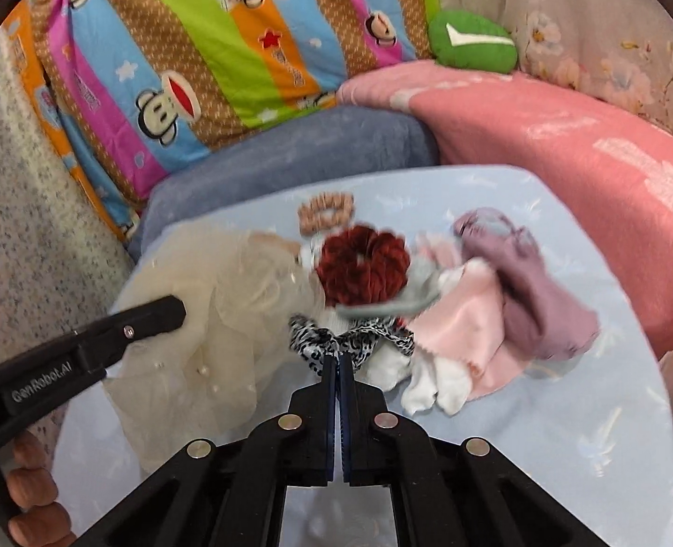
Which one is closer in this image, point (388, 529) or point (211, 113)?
point (388, 529)

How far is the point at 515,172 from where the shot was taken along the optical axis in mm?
345

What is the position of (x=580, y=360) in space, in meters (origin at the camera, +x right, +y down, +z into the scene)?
(0.183, 0.060, 0.152)

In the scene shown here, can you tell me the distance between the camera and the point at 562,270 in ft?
0.696

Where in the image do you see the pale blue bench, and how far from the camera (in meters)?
[571, 425], 0.124 meters

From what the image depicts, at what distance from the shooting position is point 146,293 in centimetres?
14.4

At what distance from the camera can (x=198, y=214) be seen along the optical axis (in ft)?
1.689

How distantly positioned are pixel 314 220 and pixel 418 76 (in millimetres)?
757

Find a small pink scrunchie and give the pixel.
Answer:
(326, 210)

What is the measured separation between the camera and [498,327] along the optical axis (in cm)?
16.9

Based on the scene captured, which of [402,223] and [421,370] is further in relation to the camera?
[402,223]

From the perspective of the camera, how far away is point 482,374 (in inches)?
6.33

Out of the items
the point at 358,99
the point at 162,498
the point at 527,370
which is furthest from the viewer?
the point at 358,99

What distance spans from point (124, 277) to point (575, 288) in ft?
3.260

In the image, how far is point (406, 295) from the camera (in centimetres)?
18.8

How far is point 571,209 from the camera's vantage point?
0.315 metres

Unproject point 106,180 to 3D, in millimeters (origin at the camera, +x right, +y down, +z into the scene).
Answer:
(-681, -294, 630)

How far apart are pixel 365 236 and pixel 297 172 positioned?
0.397 metres

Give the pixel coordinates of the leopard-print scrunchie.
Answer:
(337,341)

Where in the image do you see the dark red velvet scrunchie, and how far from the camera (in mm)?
(360, 271), 195 mm

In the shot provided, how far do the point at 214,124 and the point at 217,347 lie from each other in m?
0.821
